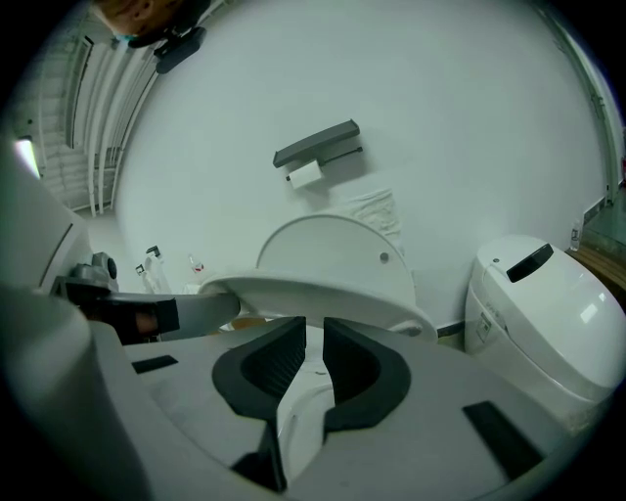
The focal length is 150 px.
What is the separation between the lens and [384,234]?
0.26 metres

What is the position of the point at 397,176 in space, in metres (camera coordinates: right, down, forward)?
(0.280, -0.238, 0.439)

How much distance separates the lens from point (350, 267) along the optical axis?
268 millimetres

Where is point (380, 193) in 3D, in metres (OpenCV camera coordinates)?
(0.119, -0.097, 0.248)

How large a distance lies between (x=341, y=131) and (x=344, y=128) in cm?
2.1

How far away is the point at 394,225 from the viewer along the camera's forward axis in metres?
0.26

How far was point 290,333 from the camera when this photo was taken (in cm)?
8.4

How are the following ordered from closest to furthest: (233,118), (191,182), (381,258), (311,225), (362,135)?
(381,258) < (311,225) < (362,135) < (233,118) < (191,182)

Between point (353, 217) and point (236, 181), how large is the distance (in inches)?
22.98

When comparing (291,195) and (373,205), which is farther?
(291,195)

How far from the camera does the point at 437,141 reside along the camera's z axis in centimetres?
35.3

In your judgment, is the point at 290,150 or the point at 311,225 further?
the point at 290,150

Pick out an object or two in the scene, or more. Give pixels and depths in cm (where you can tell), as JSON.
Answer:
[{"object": "lid", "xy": [333, 249], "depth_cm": 27.1}, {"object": "seat", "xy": [314, 293]}]

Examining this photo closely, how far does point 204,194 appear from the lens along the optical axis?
648 mm

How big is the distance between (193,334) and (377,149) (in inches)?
23.52

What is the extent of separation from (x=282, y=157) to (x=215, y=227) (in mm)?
535

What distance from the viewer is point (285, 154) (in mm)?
438

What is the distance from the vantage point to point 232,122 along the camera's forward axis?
1.590ft
